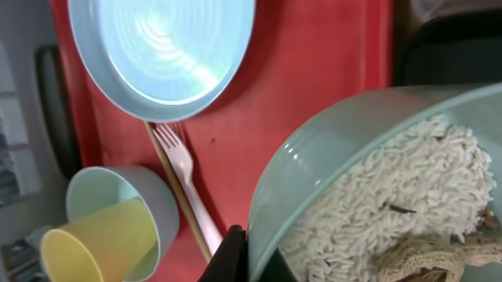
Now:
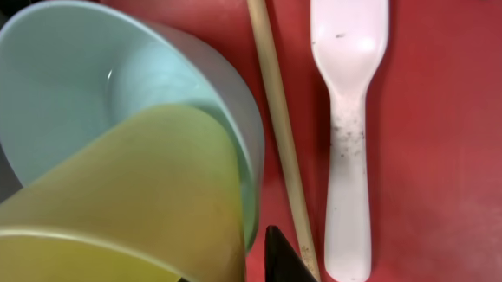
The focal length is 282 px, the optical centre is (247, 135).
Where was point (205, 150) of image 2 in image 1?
[135, 213]
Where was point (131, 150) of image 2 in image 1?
[106, 216]
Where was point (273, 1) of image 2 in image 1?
[158, 153]
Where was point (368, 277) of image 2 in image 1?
hidden
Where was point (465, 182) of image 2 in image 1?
[243, 208]
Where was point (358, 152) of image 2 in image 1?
[200, 204]
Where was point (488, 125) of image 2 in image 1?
[237, 183]
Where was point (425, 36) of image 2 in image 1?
[203, 156]
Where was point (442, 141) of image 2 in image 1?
[227, 193]
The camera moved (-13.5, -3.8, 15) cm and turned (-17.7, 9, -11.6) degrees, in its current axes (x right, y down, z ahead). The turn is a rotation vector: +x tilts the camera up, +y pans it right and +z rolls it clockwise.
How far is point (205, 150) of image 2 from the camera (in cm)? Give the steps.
In image 1: (135, 213)
Lens distortion: small
With the camera's turn undone = (135, 213) rotated by (17.7, -9, 11.6) degrees = (78, 97)
Disparity in x = 78 - 205 = -127 px
Pixels from centre = 78 - 247 = -169 px
Depth = (focal length · move right - pixels from centre · move ahead) / disparity = (282 · (-13.5) - (-169) · 15) / (-127) = (-3807 - (-2535)) / (-127) = -1272 / (-127) = 10.0 cm
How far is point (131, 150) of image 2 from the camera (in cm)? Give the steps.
In image 1: (106, 216)
Lens distortion: small
With the camera's turn undone = (106, 216) rotated by (17.7, -9, 11.6) degrees = (44, 94)
Disparity in x = 44 - 131 = -87 px
Pixels from centre = 44 - 247 = -203 px
Depth = (focal length · move right - pixels from centre · move ahead) / disparity = (282 · (-13.5) - (-203) · 15) / (-87) = (-3807 - (-3045)) / (-87) = -762 / (-87) = 8.8 cm
